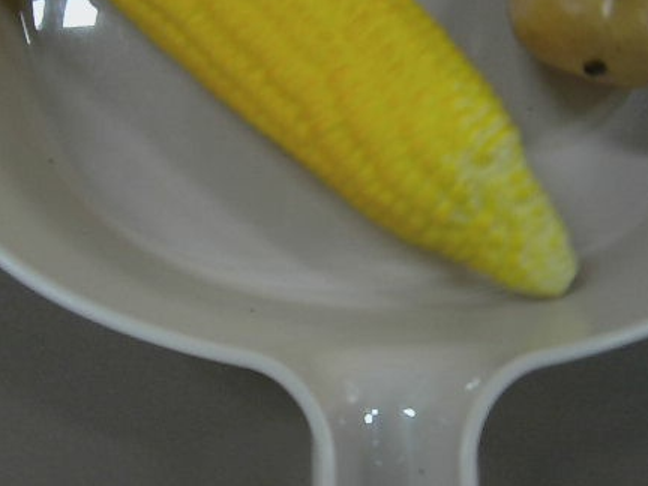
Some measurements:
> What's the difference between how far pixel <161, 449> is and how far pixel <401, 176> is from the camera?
Estimated 38 mm.
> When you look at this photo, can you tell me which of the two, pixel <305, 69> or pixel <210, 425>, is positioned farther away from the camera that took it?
Probably pixel <210, 425>.
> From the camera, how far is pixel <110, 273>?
It's about 172 mm away.
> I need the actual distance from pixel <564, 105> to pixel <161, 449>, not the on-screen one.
I get 150 mm.
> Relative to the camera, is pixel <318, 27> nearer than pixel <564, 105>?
yes
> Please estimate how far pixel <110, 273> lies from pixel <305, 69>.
About 68 mm, straight-line.
